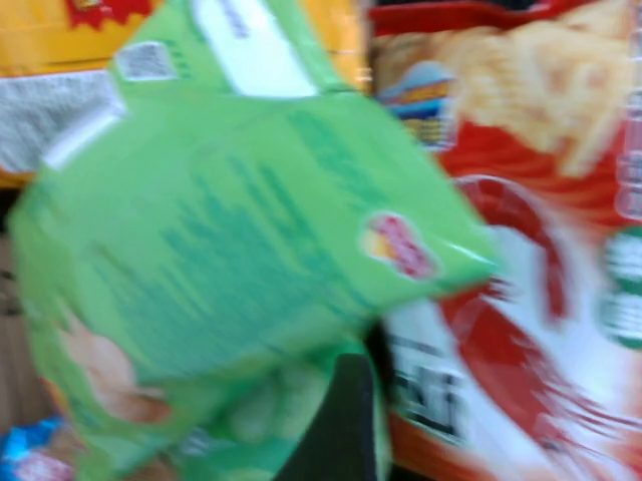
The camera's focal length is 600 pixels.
From where the picture was taken, the spot at pixel x=39, y=429 is about 0.280 m away.
From where the picture was taken, the spot at pixel x=342, y=435 is about 0.082 m away.
From where the picture was taken, the spot at pixel x=338, y=406 is about 0.090 m away.
From where the picture was taken, the spot at pixel x=354, y=418 is about 0.087 m away.
From where the picture was taken, the spot at pixel x=18, y=411 is about 0.282 m away.
From where the picture was taken, the spot at pixel x=323, y=458 is about 0.077 m away.
The camera sees the spot at pixel x=329, y=359 at a depth of 0.205 m.
A straight line from the spot at pixel x=18, y=411 to the spot at pixel x=323, y=458 would be 0.253 m long.
